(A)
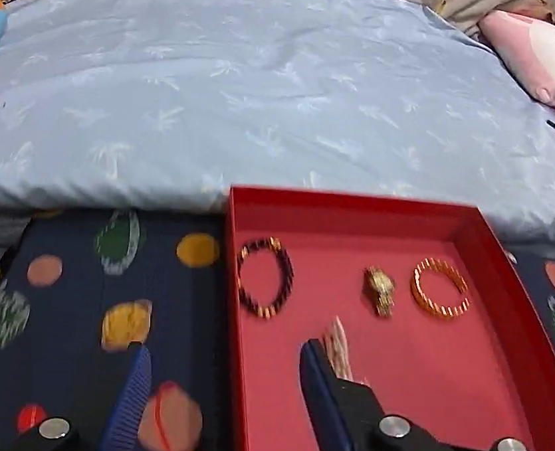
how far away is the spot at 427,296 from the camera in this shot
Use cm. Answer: 33.6 centimeters from the camera.
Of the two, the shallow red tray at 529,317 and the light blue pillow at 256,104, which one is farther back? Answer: It would be the light blue pillow.
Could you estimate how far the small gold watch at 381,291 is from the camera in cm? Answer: Its depth is about 31.5 centimeters.
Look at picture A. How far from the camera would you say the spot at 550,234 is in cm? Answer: Depth: 43.4 centimeters.
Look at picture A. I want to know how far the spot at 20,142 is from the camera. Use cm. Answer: Estimated at 32.3 centimeters.
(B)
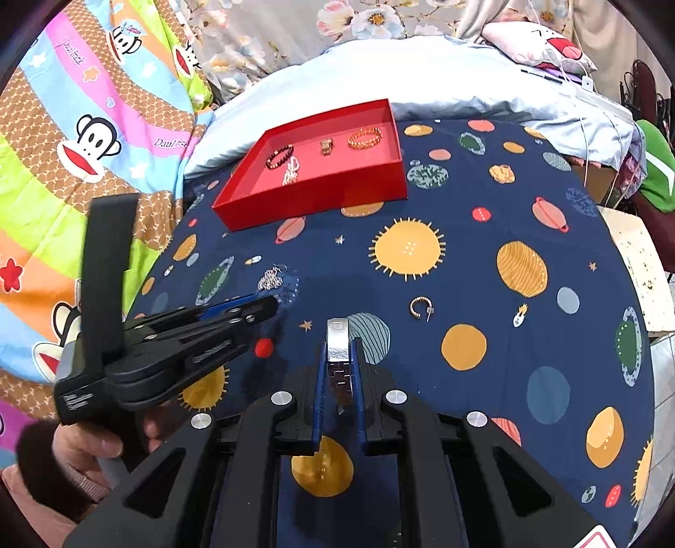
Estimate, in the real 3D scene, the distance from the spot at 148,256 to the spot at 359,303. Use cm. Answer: It comes to 47.3 centimeters.
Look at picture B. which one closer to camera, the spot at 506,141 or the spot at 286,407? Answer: That would be the spot at 286,407.
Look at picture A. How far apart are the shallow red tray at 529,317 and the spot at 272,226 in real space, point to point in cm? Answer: Around 23.4 centimeters.
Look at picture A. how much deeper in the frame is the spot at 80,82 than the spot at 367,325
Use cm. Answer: 11.0 centimeters.
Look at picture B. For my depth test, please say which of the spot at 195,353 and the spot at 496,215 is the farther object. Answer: The spot at 496,215 is deeper.
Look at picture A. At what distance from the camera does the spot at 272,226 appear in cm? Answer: 34.8 centimeters, roughly.
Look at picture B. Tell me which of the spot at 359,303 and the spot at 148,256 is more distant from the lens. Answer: I'd go with the spot at 148,256.
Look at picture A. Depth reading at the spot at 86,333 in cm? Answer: Its depth is about 25.4 centimeters.
